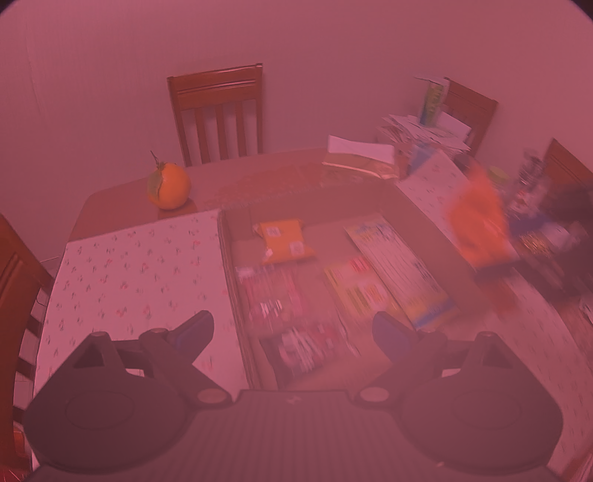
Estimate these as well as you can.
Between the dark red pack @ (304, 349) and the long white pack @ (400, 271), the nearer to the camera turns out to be the dark red pack.
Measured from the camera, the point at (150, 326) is 12 inches away.
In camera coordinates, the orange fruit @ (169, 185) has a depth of 16 inches.
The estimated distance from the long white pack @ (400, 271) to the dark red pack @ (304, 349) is 6 inches.
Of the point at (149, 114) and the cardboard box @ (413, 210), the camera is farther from the point at (149, 114).
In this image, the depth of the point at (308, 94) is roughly 44 inches.
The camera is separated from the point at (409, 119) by 44 inches.
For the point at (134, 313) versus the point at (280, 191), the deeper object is the point at (280, 191).
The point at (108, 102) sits 33 inches from the camera.
